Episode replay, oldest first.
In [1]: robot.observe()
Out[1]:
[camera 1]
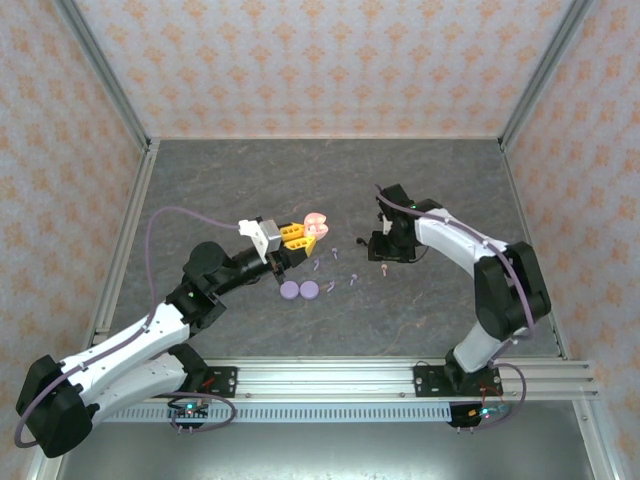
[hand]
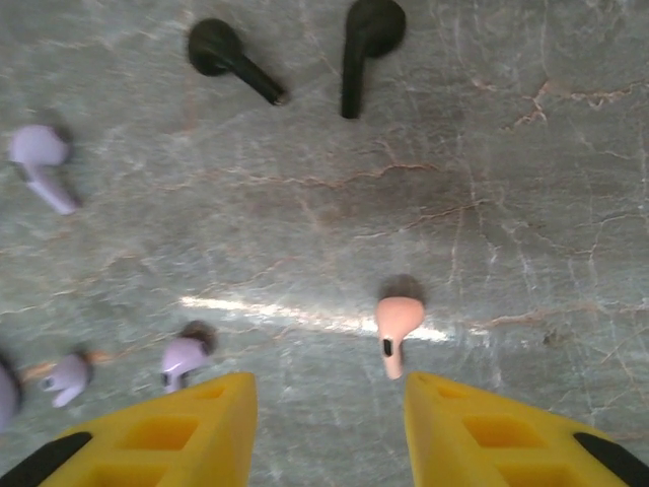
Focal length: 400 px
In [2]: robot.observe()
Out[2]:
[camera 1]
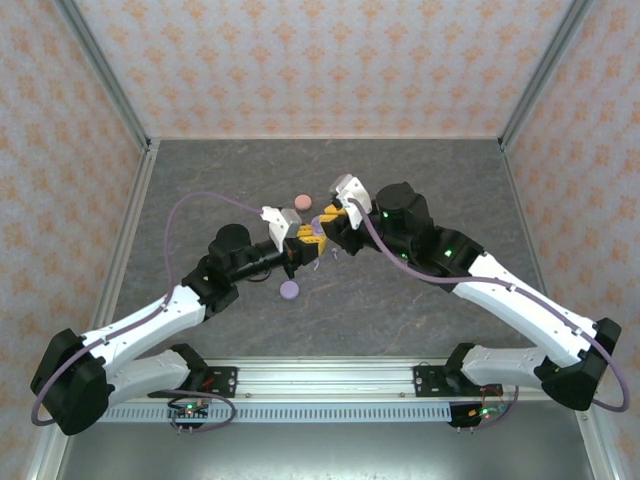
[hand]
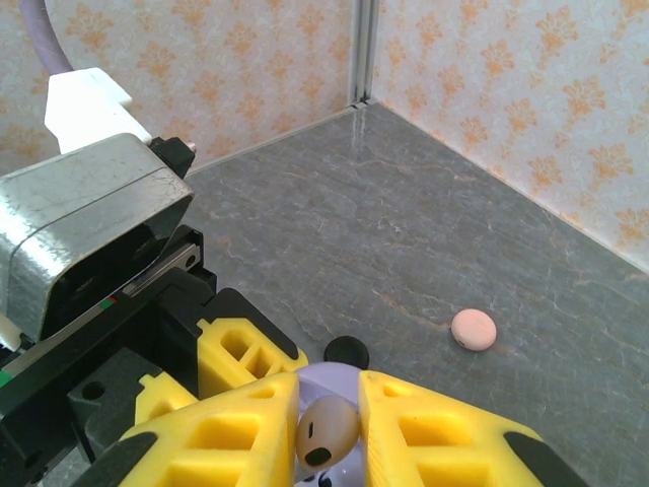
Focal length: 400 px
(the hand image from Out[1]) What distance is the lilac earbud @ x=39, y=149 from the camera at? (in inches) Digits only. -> 5.4
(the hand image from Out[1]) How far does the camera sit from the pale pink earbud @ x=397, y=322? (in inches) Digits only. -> 5.0
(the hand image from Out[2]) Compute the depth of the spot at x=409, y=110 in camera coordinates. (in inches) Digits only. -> 31.4
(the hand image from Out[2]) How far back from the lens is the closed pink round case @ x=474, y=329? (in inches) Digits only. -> 17.6
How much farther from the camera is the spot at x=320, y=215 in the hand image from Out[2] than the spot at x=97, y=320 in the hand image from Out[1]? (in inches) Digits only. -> 16.9
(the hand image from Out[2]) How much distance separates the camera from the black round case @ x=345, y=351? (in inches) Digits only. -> 16.9
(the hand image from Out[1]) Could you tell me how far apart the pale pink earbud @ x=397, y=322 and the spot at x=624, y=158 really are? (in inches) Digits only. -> 3.2
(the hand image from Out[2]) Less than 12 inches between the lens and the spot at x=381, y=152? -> Nope.
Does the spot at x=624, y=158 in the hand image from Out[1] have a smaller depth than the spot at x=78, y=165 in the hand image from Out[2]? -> Nope.
